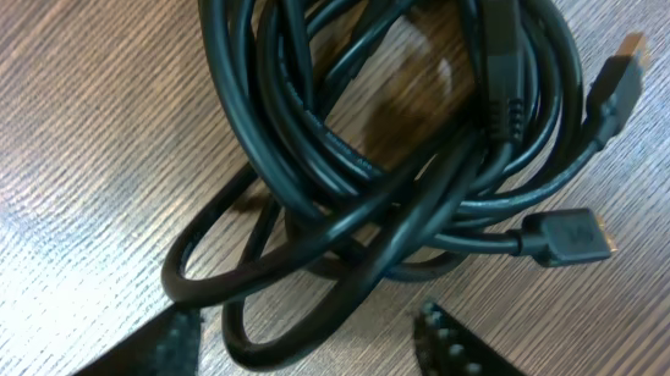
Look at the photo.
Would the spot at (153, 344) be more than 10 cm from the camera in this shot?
no
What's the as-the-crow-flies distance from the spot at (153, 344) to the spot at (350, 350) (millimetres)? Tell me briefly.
The straight-line distance between the spot at (153, 344) and the spot at (350, 350) is 94 mm.
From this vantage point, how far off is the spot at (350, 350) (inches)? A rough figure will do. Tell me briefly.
From the lens, the spot at (350, 350) is about 6 in away.
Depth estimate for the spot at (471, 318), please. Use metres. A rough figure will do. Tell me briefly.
The spot at (471, 318) is at a depth of 0.15 m.
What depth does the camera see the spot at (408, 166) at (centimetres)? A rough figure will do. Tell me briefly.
The spot at (408, 166) has a depth from the camera of 10 cm.
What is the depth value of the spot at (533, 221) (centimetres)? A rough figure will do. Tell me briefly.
In camera coordinates, the spot at (533, 221) has a depth of 10 cm.
